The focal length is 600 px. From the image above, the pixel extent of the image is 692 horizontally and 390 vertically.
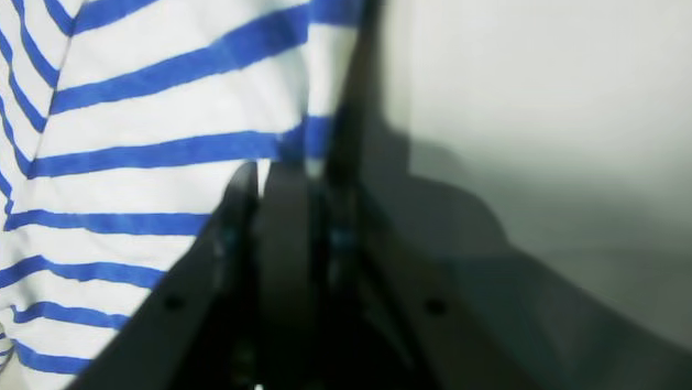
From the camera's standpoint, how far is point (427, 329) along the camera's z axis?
7.7cm

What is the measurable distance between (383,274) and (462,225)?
0.021 m

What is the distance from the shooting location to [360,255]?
0.301ft

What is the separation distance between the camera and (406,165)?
0.104 meters

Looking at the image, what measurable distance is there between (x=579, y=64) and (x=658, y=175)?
0.018 meters

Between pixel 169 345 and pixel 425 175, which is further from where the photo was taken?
pixel 425 175

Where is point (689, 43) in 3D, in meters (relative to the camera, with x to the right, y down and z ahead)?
(0.041, -0.018, 0.077)

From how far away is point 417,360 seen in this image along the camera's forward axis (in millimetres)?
74

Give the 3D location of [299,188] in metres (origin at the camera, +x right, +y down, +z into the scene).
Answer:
(-0.008, -0.001, 0.096)

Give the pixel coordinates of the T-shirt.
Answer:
[168,108]

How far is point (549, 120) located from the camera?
8.9 centimetres

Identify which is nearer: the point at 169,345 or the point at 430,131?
the point at 169,345

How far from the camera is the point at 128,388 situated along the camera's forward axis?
0.211ft

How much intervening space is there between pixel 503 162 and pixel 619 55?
0.021 m

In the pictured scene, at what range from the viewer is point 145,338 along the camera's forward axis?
73 millimetres

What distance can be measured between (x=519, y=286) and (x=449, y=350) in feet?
0.094

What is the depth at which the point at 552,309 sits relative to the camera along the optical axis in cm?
9.5
